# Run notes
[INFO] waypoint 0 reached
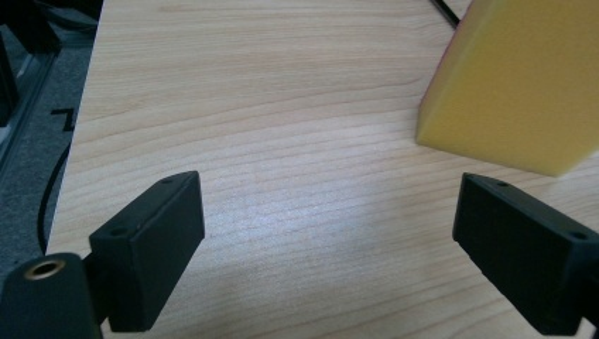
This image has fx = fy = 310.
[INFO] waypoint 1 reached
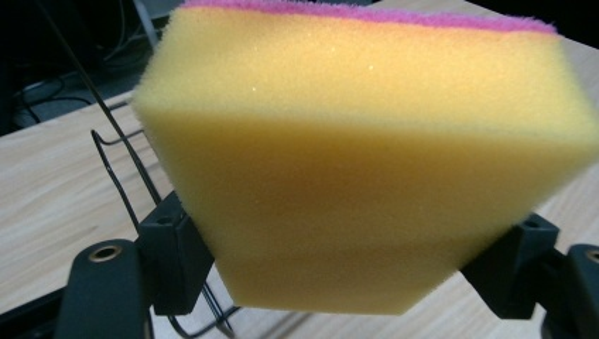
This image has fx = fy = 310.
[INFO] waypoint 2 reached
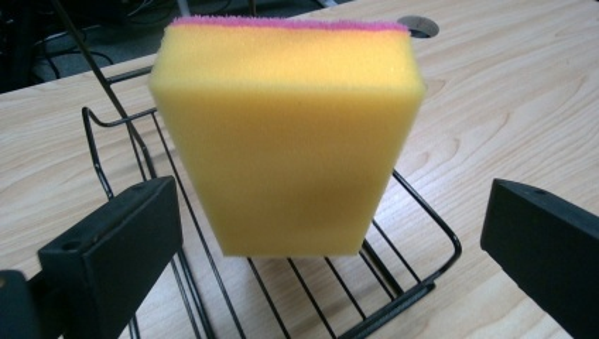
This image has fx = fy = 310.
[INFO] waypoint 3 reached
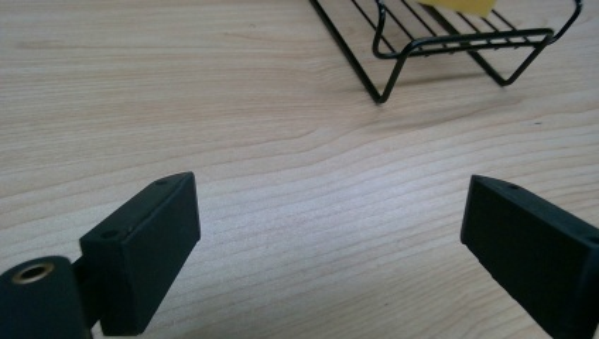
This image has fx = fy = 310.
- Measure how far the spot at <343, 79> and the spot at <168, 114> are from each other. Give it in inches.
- Approximately 4.3 inches.
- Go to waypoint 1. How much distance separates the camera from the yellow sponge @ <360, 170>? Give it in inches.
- Approximately 1.7 inches.
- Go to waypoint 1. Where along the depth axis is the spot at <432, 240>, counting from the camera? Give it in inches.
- Approximately 2.4 inches.
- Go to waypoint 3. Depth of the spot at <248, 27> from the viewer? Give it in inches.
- Approximately 8.6 inches.
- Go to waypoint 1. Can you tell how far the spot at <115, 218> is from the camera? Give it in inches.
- Approximately 10.3 inches.
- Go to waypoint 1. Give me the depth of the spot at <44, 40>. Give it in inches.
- Approximately 53.6 inches.
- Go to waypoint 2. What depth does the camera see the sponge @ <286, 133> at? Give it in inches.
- Approximately 3.4 inches.
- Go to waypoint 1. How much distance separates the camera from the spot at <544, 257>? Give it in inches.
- Approximately 2.6 inches.
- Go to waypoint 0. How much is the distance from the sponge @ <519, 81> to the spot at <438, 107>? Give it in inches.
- Approximately 1.2 inches.
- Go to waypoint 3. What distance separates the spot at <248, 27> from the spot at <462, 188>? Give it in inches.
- Approximately 6.9 inches.
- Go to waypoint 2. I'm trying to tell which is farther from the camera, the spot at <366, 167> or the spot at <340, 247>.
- The spot at <340, 247>.
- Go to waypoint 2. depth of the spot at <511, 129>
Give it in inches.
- Approximately 10.3 inches.
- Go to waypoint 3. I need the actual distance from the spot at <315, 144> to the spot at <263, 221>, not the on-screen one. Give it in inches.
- Approximately 2.1 inches.
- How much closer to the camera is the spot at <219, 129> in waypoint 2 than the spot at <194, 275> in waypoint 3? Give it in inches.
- 1.4 inches.
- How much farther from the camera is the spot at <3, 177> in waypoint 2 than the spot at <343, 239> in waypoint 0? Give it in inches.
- 3.9 inches.
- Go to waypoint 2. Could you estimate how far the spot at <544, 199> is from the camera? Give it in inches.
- Approximately 2.9 inches.
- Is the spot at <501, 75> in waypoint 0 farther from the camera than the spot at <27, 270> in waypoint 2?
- No.
